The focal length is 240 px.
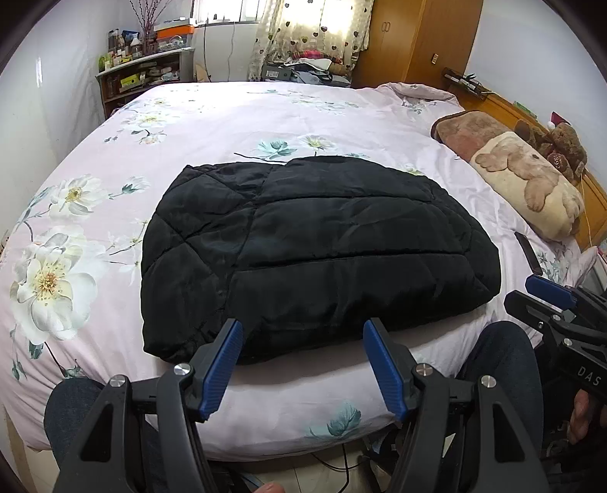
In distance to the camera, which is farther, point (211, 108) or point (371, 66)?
point (371, 66)

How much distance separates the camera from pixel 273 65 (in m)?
1.465

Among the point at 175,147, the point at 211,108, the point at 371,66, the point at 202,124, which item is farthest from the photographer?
the point at 371,66

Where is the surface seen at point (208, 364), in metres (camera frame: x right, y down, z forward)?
(-0.035, 0.043, 0.074)

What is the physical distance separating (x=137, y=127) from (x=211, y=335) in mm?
671

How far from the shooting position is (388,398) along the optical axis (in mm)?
70

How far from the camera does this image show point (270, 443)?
0.190 m

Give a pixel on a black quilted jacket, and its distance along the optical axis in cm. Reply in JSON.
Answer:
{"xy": [313, 249], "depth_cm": 20.8}

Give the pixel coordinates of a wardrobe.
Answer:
(420, 38)

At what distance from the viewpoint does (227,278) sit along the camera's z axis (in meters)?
0.196

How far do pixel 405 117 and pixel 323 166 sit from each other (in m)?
0.964

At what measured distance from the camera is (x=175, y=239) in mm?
217

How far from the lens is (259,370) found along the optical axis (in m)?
0.221

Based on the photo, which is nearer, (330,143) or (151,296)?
(151,296)

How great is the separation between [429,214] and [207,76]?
6.991 ft

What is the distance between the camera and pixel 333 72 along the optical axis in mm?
1500

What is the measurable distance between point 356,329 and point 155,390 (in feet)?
0.570

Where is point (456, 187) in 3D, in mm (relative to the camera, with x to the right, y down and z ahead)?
(449, -180, 572)

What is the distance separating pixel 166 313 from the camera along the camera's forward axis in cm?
17.6

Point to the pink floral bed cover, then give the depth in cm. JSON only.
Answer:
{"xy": [213, 123], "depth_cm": 57.1}
